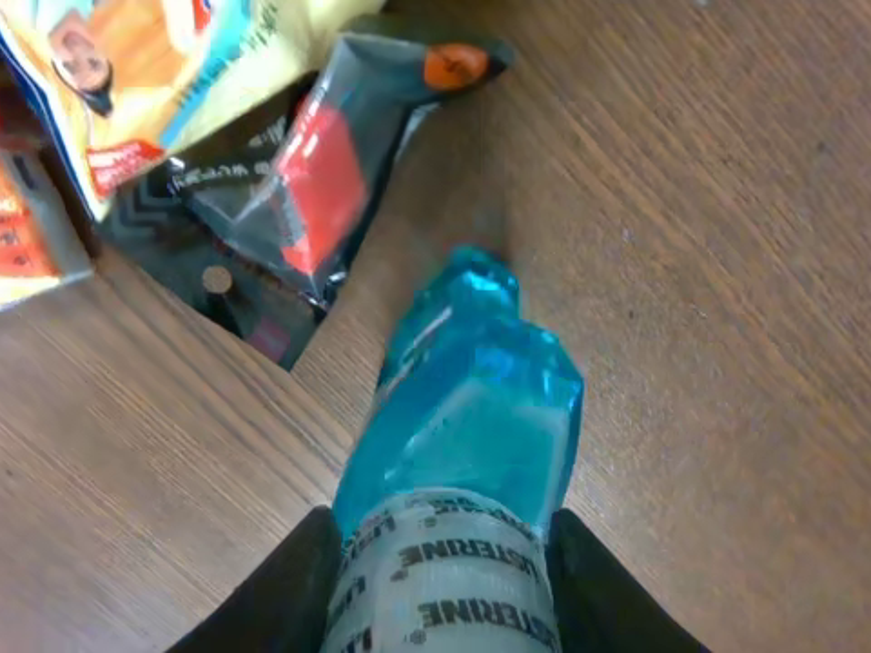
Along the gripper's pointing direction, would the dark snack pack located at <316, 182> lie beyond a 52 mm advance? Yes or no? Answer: Yes.
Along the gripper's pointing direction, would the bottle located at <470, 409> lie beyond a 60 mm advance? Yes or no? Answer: No.
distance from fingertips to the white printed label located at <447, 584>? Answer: It's 2.0 cm.
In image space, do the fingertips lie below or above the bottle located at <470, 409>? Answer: The fingertips appear below the bottle located at <470, 409> in the photo.
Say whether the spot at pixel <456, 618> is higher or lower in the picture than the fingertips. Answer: The spot at pixel <456, 618> is lower in the picture.
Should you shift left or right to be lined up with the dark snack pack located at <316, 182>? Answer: Easy: left.
